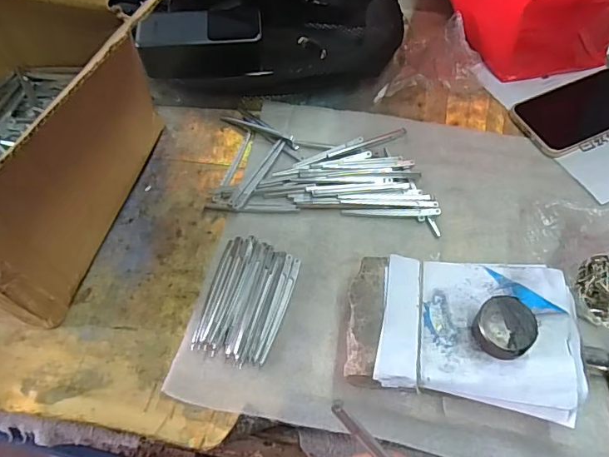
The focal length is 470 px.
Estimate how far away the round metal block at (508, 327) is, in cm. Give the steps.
Edge pixels: (471, 327), (538, 327)
True size: about 4.6 cm
Apparent size = 538 - 471 = 67 px
Depth = focal length * true size / apparent size = 470 * 4.6 / 67 = 32.3 cm
